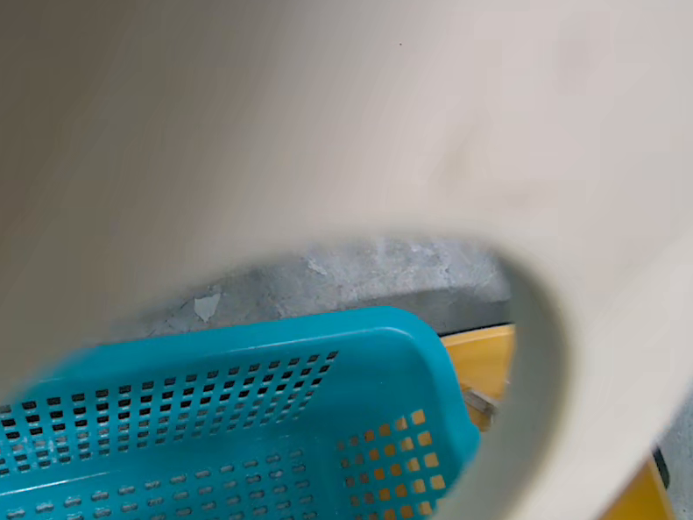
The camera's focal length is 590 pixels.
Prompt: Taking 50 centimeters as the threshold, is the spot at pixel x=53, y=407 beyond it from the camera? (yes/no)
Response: No.

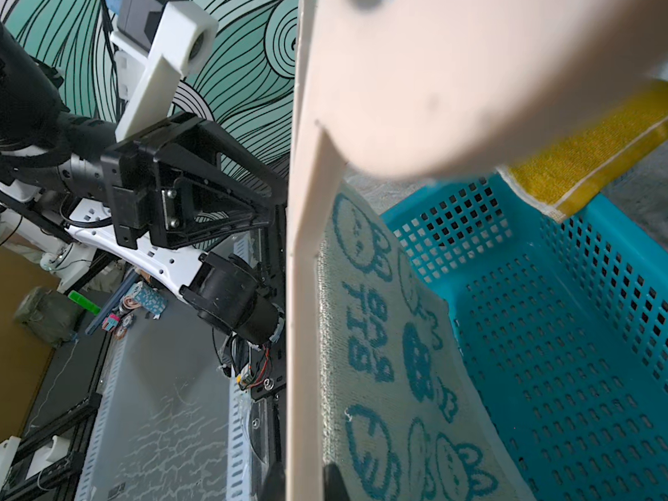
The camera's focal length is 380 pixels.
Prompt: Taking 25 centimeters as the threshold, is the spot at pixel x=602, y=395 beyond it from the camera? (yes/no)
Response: Yes.

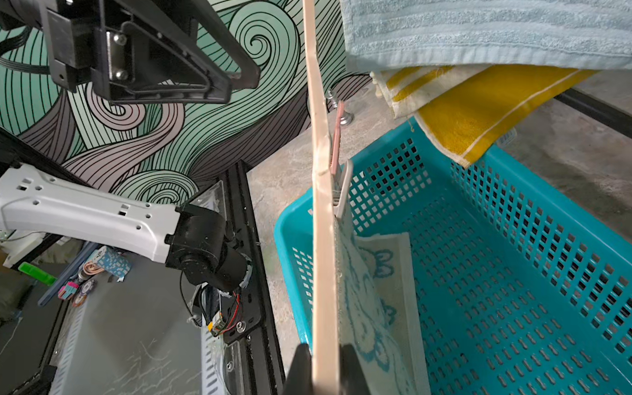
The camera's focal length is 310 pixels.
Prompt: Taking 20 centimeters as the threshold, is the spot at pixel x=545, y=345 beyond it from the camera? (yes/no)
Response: Yes.

